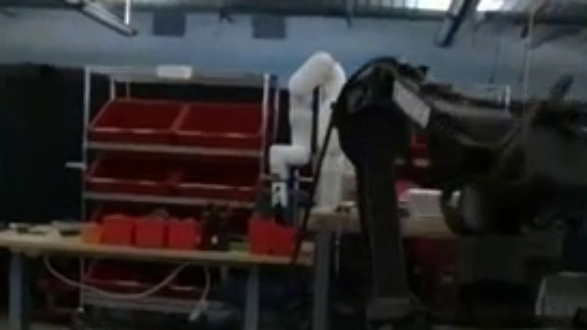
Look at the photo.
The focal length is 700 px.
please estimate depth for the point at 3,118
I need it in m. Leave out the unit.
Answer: 4.346
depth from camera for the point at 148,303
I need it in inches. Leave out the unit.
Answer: 143.0
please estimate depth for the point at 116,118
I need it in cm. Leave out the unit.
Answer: 401.2
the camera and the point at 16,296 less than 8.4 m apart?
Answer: yes
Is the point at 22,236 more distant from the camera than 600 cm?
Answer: no
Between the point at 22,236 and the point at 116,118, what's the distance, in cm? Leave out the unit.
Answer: 92.9
